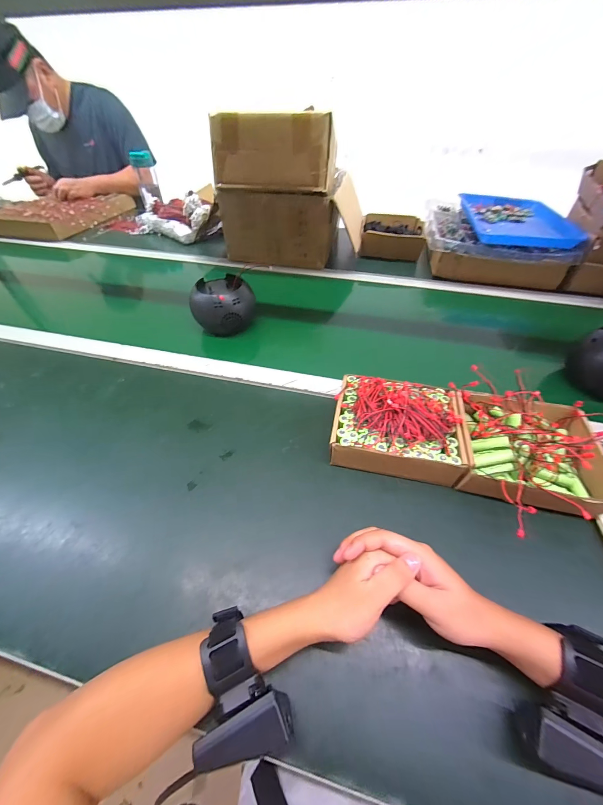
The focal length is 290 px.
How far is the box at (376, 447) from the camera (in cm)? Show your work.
Opposite edges: (332, 426), (468, 450)
True size ≈ 19.2 cm
Size in pixels = sqrt((468 - 332)^2 + (450 - 426)^2) = 138 px
Distance = focal length * true size / size in pixels = 290 * 19.2 / 138 = 40.3 cm
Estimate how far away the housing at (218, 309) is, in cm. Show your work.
Opposite edges: (189, 305), (256, 305)
True size ≈ 14.1 cm
Size in pixels = 256 - 189 = 67 px
Distance = focal length * true size / size in pixels = 290 * 14.1 / 67 = 61.0 cm
